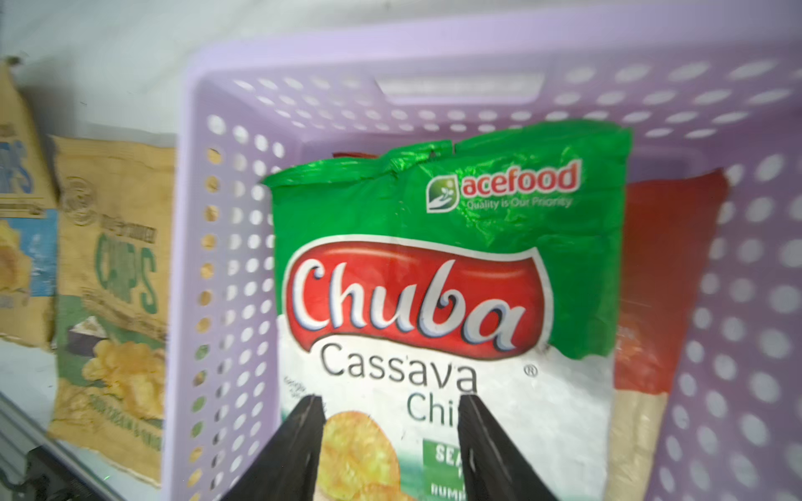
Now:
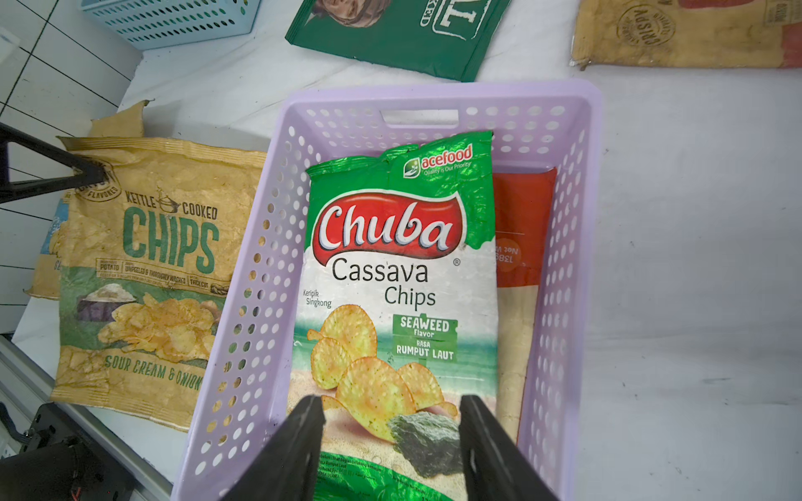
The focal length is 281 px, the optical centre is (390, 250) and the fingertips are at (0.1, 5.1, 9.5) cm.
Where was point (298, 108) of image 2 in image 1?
[217, 80]
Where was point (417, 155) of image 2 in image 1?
[451, 168]
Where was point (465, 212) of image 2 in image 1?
[552, 289]
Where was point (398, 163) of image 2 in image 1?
[416, 182]
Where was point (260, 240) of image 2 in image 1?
[201, 299]
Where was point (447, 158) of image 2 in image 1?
[518, 182]
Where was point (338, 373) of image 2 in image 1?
[348, 491]
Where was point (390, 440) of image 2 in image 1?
out of view
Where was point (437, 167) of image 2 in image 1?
[495, 197]
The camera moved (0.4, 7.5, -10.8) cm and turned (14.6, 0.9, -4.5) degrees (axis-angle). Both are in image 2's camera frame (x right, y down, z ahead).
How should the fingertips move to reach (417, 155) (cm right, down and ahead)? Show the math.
Match in image 1: (451, 168)
Lens distortion: small
Corrected for the turn = (451, 168) rotated by (-14.6, -0.9, 4.5) degrees = (447, 246)
Shift in y = 246 - 155 = 91 px
Pixels from centre = 246 - 250 = -4 px
Depth = (focal length * move down - pixels from centre * move ahead) / shift = (281 * 7.5 - (-4) * (-10.8)) / 91 = (2107.5 - 43.2) / 91 = 2064.3 / 91 = 22.7 cm
Right of the camera: about 2.1 cm
Down from the camera: about -7.2 cm
Offset = (right, down, depth) - fingertips = (2.1, -7.2, 22.7) - (0.1, 5.1, 9.5) = (2.0, -12.3, 13.2) cm
If I closed now, would that point be between the fingertips? no
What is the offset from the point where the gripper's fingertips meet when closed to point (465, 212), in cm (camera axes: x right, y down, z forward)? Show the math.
Match in image 1: (552, 289)
Lens distortion: small
Corrected for the turn = (552, 289) rotated by (-14.6, -0.9, 4.5) degrees = (552, 379)
Shift in y = 379 - 212 = 167 px
Pixels from centre = 379 - 250 = 129 px
Depth = (focal length * move down - pixels from centre * move ahead) / shift = (281 * 7.5 - 129 * (-10.8)) / 167 = (2107.5 - (-1393.2)) / 167 = 3500.7 / 167 = 21.0 cm
Right of the camera: about 5.6 cm
Down from the camera: about -2.6 cm
Offset = (right, down, depth) - fingertips = (5.6, -2.6, 21.0) - (0.1, 5.1, 9.5) = (5.5, -7.7, 11.5) cm
If I closed now, would that point be between the fingertips? no
